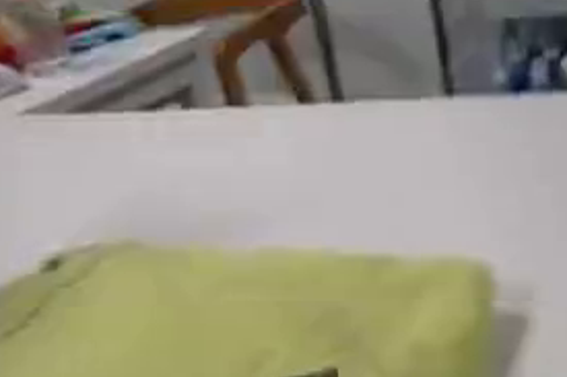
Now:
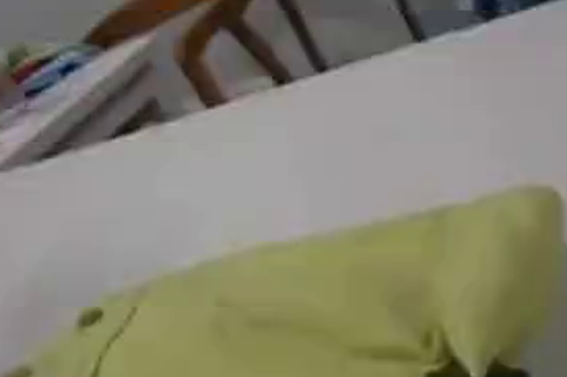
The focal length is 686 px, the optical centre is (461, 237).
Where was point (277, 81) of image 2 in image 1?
[300, 100]
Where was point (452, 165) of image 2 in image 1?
[511, 207]
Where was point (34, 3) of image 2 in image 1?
out of view
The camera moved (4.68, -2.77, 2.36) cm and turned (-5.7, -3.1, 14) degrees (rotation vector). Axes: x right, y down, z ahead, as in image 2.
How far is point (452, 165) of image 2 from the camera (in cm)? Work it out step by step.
Same point in image 1: (511, 207)
Lens distortion: small
Corrected for the turn = (511, 207) rotated by (5.7, 3.1, -14) degrees = (532, 122)
Parallax in x = 532 - 452 = 80 px
Pixels from centre = 532 - 461 = 71 px
Depth = (focal length * move right - pixels from centre * move ahead) / parallax = (686 * 4.68 - 71 * 2.36) / 80 = (3210.48 - 167.56) / 80 = 3042.92 / 80 = 38.0 cm
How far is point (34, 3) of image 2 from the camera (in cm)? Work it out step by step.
Same point in image 1: out of view, so can't triangulate
Depth ~ 219.2 cm
